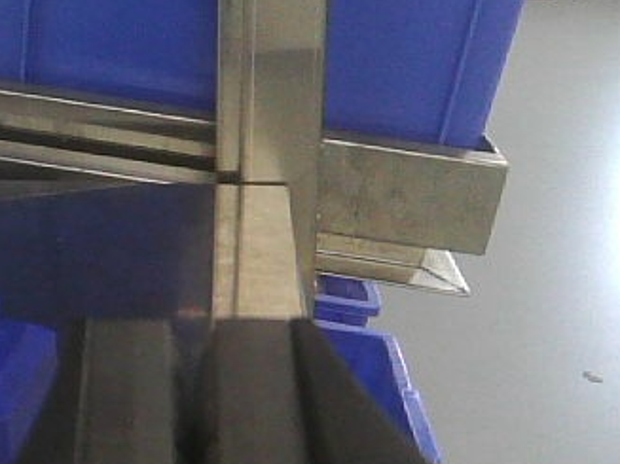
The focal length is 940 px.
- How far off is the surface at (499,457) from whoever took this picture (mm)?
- 1657 millimeters.
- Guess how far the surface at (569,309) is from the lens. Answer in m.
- 2.122 meters.
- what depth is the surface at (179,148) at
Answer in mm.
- 596 millimeters.
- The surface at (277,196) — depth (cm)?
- 54.9 centimeters.
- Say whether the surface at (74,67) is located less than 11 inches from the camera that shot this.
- No.
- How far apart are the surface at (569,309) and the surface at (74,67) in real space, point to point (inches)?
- 66.5 inches.
